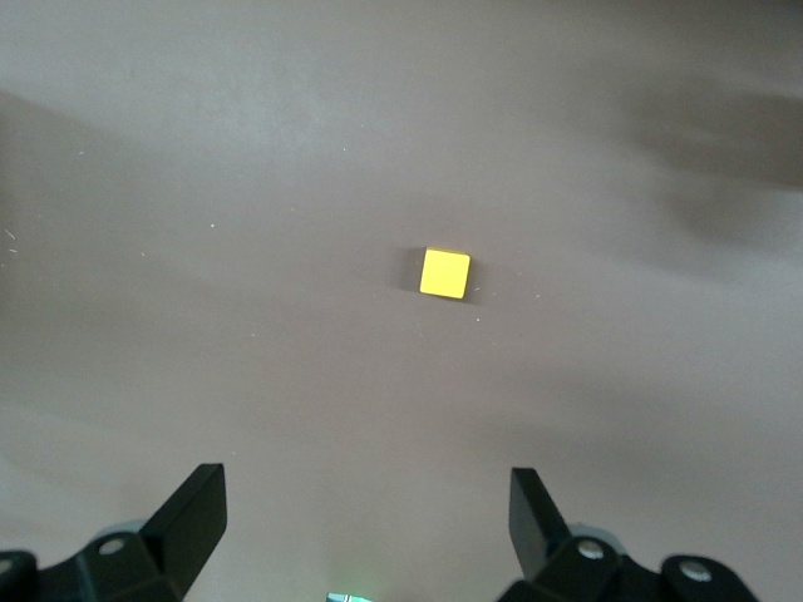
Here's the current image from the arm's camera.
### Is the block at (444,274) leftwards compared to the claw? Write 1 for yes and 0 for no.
0

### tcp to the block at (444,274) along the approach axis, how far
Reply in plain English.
The block at (444,274) is 41.5 cm ahead.

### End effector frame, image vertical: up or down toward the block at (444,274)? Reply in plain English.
Go up.

